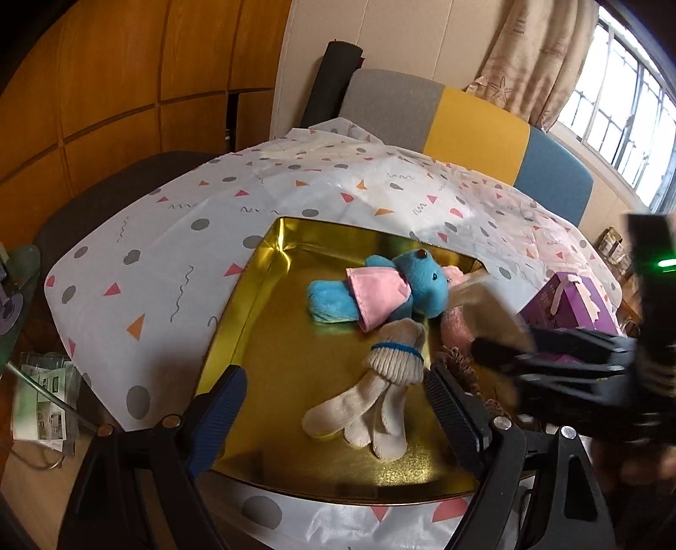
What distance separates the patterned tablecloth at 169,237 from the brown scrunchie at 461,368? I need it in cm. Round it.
41 centimetres.
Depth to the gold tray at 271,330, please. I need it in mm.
247 millimetres.
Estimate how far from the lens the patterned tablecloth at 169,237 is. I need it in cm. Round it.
32 centimetres.
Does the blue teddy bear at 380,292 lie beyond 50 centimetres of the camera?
Nope.
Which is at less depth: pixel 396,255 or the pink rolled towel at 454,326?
The pink rolled towel at 454,326.
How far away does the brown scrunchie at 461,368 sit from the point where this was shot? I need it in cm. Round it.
22 centimetres.
